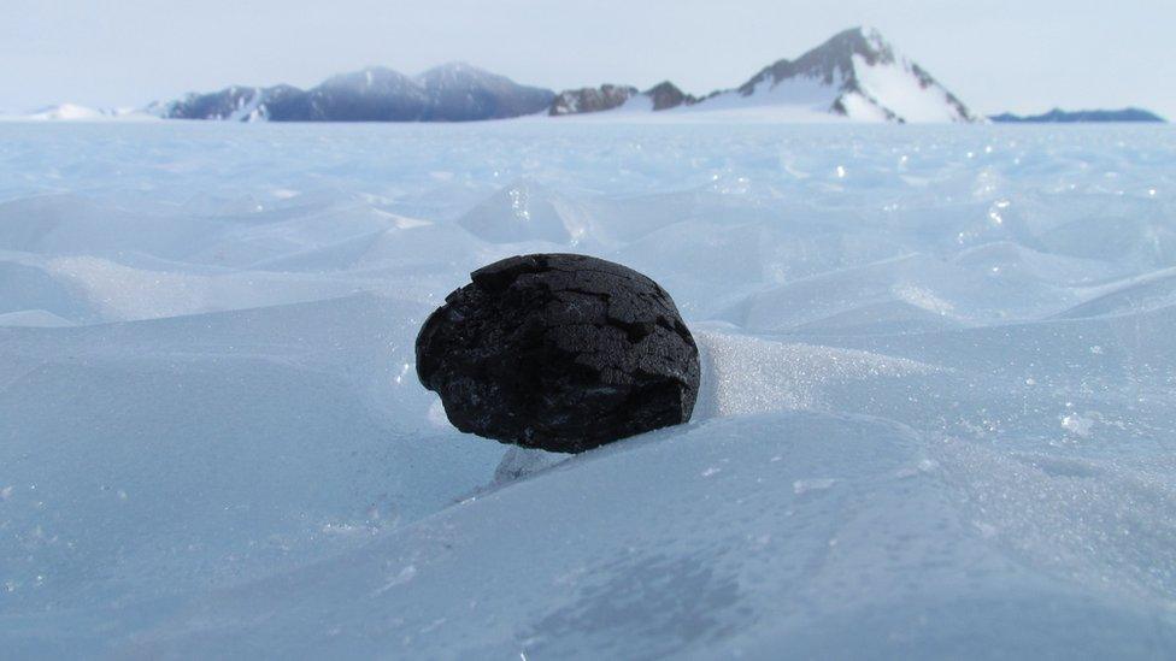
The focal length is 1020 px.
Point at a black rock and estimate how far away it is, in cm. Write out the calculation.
Pixel: (559, 353)
Endpoints: (417, 346), (697, 360)
Size in the image = sqrt((697 - 417)^2 + (360 - 346)^2) = 280 px
Physical size: about 9.5 cm
Distance = focal length * physical size / size in the image = 1020 * 9.5 / 280 = 34.6 cm
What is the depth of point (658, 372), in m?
0.343
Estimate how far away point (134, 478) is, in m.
0.361
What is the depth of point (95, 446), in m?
0.374
